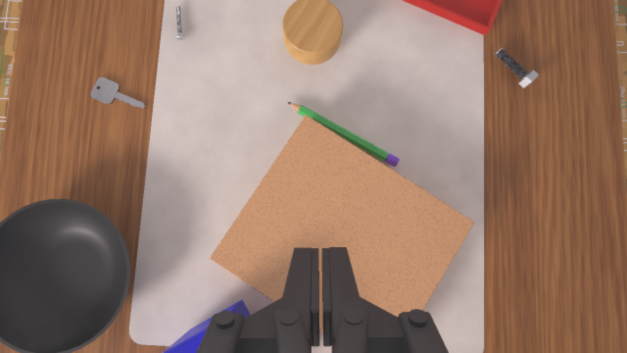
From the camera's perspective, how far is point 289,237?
1.258 feet

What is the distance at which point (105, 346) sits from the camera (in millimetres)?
408

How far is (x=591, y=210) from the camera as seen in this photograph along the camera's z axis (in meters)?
0.436

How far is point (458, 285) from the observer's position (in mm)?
423

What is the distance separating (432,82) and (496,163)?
0.358ft

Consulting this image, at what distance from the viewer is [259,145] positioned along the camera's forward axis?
1.436ft

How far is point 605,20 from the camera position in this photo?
46.4cm

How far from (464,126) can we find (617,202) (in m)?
0.178

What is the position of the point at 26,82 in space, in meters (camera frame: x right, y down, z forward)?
(-0.305, -0.099, 0.442)

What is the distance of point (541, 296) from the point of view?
423mm

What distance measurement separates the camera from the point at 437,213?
38.9 cm

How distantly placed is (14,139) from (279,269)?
31.2 centimetres

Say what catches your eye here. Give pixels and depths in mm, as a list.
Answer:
- bolt (178,23): 447 mm
- pencil (347,134): 431 mm
- cylinder (313,30): 423 mm
- box (343,212): 388 mm
- bowl (60,277): 412 mm
- key (112,93): 438 mm

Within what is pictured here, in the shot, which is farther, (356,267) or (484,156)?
(484,156)

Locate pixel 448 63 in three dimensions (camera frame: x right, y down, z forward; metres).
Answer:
(0.147, -0.123, 0.454)

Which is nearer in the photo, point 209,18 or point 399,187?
point 399,187

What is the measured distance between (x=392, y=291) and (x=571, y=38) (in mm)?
345
